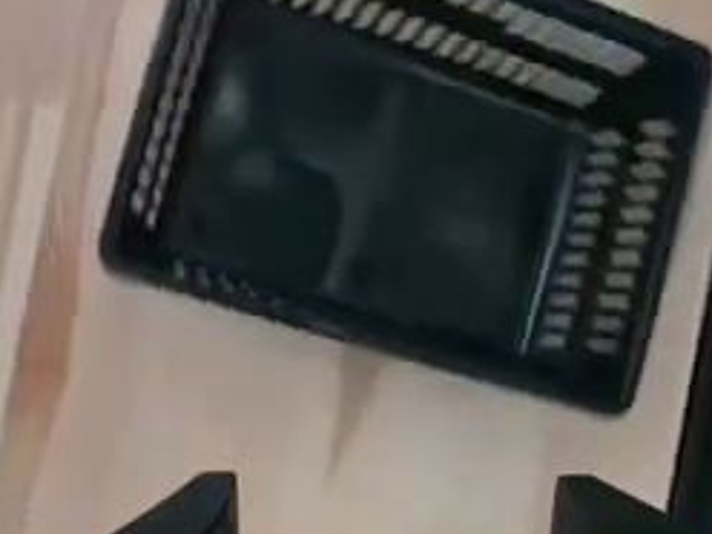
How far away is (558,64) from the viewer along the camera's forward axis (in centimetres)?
30.0

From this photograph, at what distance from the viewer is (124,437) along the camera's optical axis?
28.9cm

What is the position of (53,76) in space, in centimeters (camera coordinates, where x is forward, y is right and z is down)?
(29.3, -9.4, -5.9)

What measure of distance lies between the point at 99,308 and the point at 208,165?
57mm

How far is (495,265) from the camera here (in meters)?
0.322

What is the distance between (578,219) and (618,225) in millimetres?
21

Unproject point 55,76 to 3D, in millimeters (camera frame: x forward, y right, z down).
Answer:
(293, -94, -59)

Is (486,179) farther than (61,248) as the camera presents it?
Yes

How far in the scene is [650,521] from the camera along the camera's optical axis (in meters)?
0.089

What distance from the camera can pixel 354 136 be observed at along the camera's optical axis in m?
0.313

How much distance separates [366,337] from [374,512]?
0.060 meters

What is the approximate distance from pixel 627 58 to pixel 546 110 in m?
0.045

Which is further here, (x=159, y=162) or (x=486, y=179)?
(x=486, y=179)

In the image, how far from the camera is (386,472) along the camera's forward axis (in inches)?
12.18

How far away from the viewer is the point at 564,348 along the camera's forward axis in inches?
12.03

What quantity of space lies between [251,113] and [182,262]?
0.178ft

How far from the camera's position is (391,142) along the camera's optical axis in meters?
0.316

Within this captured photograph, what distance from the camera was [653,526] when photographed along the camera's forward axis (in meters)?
0.088

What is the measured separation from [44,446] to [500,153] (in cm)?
17.9

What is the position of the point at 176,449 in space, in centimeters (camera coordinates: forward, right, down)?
(29.2, -5.8, 5.9)
